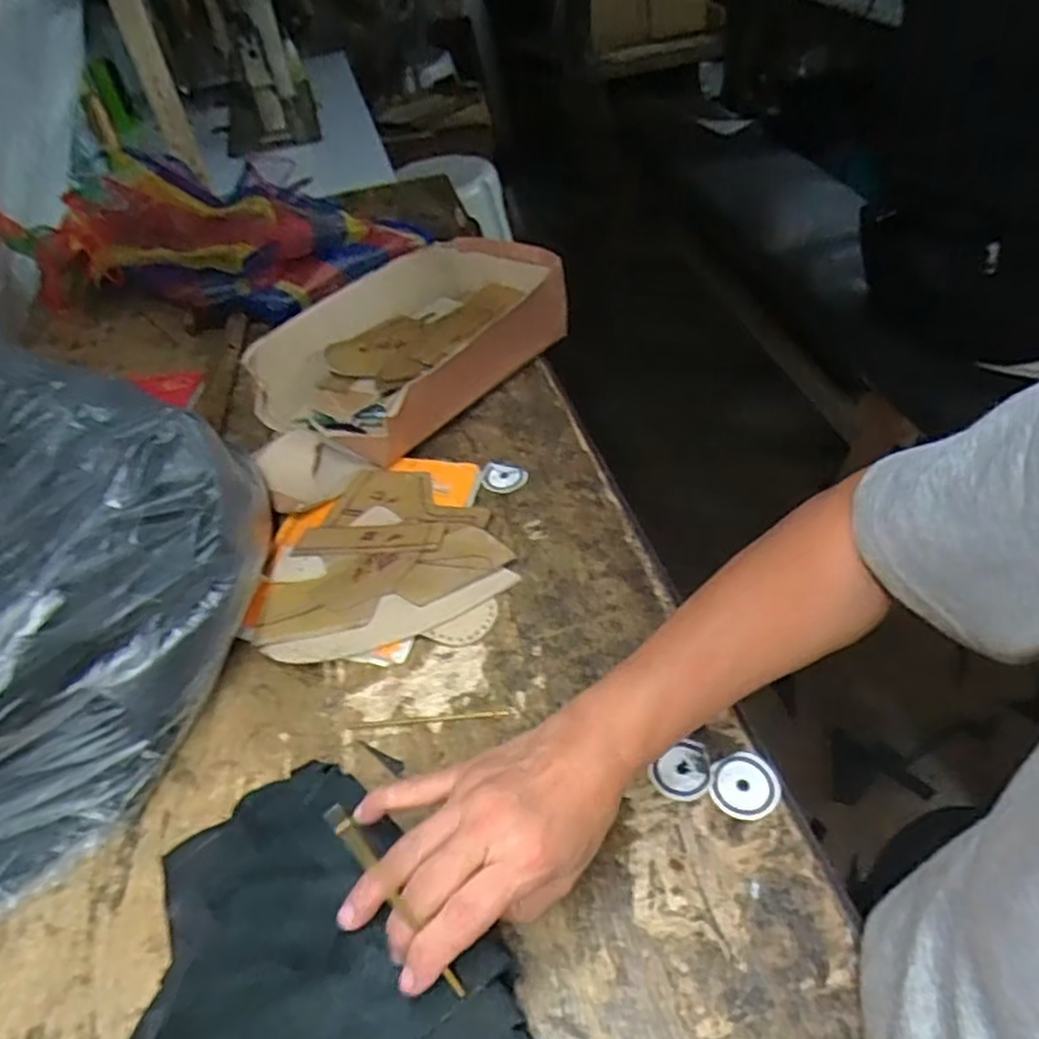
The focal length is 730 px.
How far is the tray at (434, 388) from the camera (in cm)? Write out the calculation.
Edge pixels: (275, 431), (559, 257)
Actual size ≈ 33.2 cm
Size in the image = √((559 - 275)² + (431 - 257)²) = 333 px
Depth = focal length × actual size / size in the image = 730 × 33.2 / 333 = 72.8 cm
